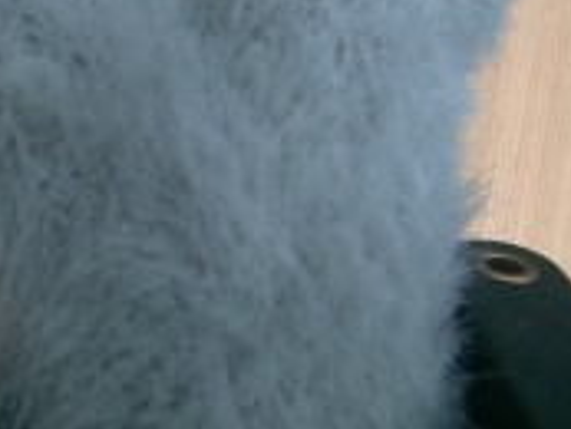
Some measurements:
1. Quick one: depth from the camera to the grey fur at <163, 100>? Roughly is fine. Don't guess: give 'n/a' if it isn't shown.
6 centimeters
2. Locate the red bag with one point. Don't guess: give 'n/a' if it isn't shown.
n/a
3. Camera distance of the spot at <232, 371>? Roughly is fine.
6 centimeters
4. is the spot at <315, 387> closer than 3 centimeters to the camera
no
